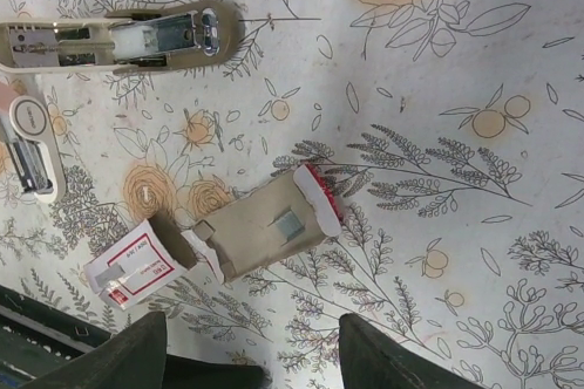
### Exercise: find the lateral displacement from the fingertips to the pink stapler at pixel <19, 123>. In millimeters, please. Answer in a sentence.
Measured left/right from the fingertips, the pink stapler at pixel <19, 123> sits 138 millimeters left.

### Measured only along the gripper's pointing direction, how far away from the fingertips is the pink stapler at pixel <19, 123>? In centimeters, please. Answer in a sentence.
The forward distance from the fingertips along the gripper's pointing direction to the pink stapler at pixel <19, 123> is 15.4 centimeters.

